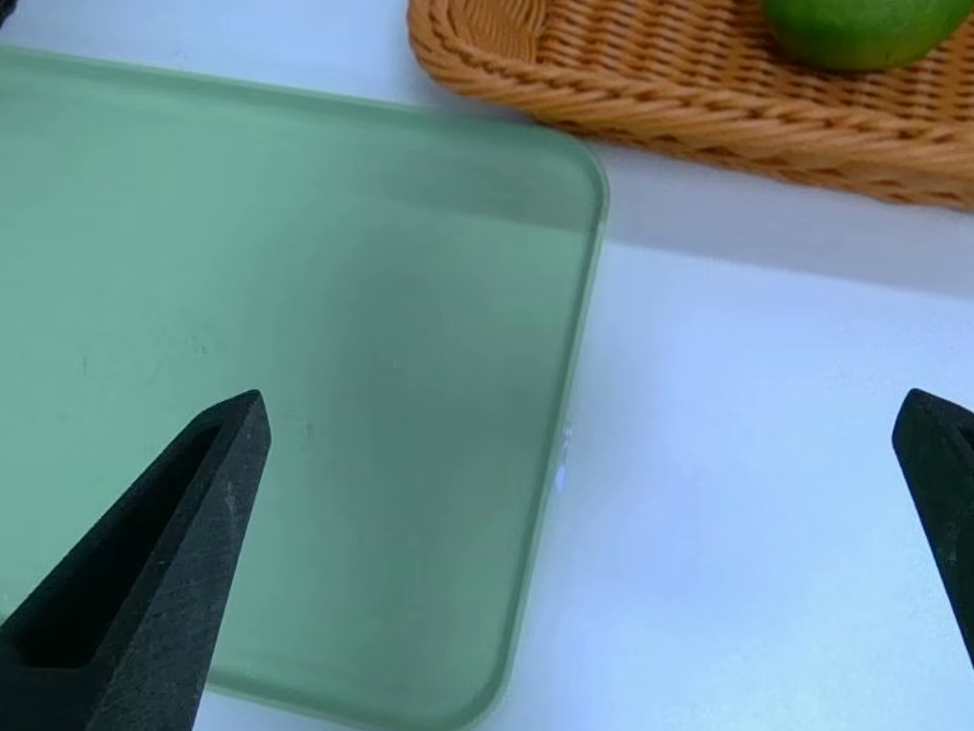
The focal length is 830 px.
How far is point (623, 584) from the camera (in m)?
0.340
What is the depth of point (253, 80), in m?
0.398
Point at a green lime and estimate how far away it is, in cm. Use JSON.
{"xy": [852, 31], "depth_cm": 33.1}
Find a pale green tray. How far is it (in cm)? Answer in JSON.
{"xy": [103, 243], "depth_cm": 38.6}
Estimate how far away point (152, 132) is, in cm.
39.6
